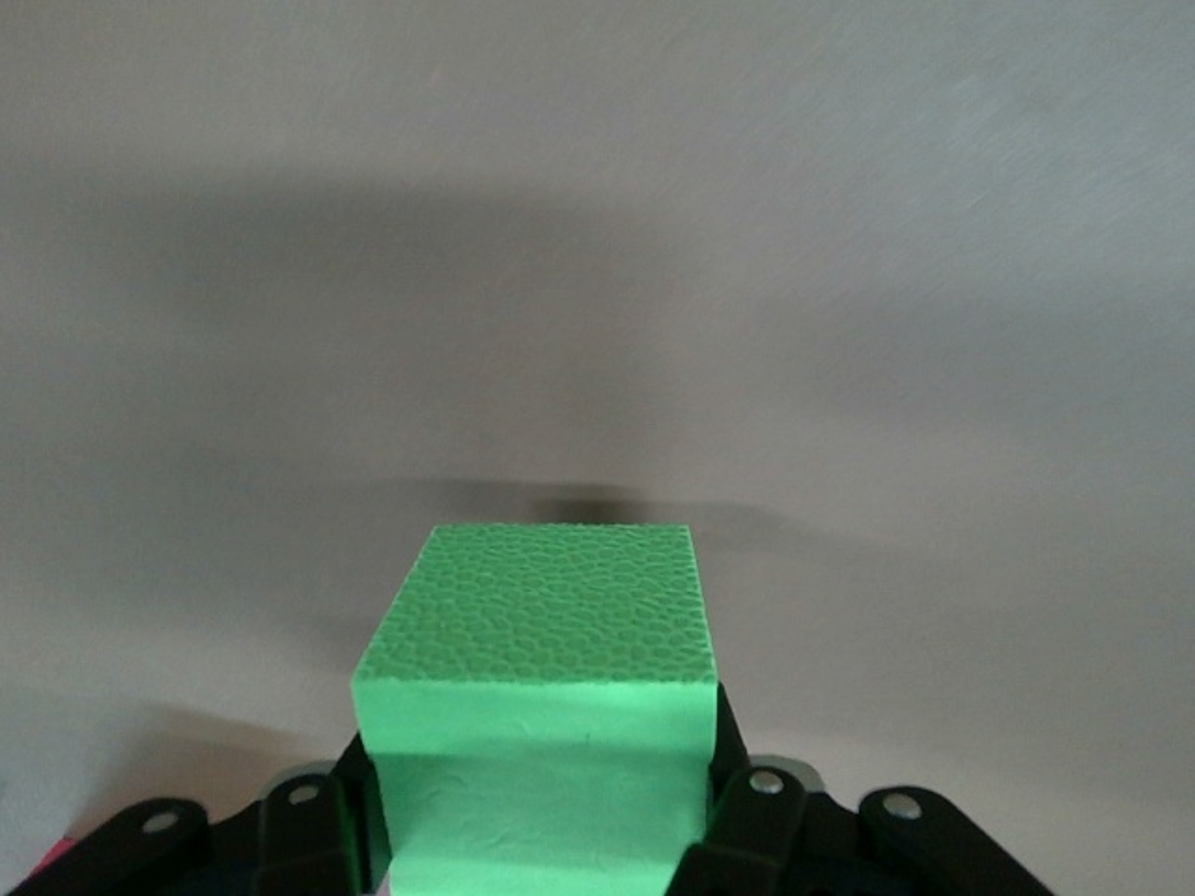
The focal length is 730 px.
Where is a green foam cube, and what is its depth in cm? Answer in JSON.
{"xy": [536, 676], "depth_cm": 11.4}
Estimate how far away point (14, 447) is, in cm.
21.2
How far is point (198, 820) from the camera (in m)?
0.106
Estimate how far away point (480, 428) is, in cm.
19.8
